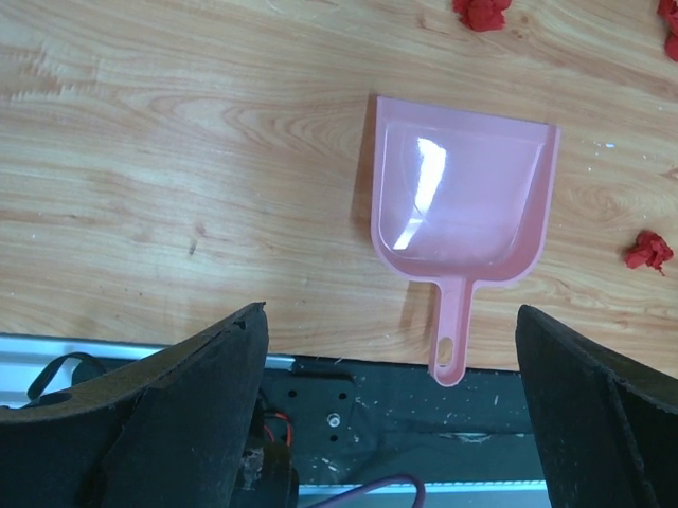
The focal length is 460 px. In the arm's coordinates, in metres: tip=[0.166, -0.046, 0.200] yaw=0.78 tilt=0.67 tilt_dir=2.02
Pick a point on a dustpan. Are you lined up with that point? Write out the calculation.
Dustpan: at (453, 318)
Spot straight below the gripper: (323, 212)
Offset right in the image: about 0.094 m
Offset up in the image: about -0.079 m
Image right, in the arm's axes = (cos(yaw), sin(yaw)) = (cos(0.78), sin(0.78)) = (0.711, 0.703)
Image up, in the arm's axes = (-sin(yaw), cos(yaw)) = (-0.703, 0.711)
Move = offset right * image right + offset up * image up = 0.094 * (0.711, 0.703) + (-0.079) * (-0.703, 0.711) = (0.122, 0.010) m
Goal = tip + move = (0.166, -0.046) + (0.122, 0.010) = (0.288, -0.036) m
Length of the move = sqrt(0.122^2 + 0.010^2) = 0.122 m
Lined up (within 0.02 m)? 0.122 >= 0.02, so no
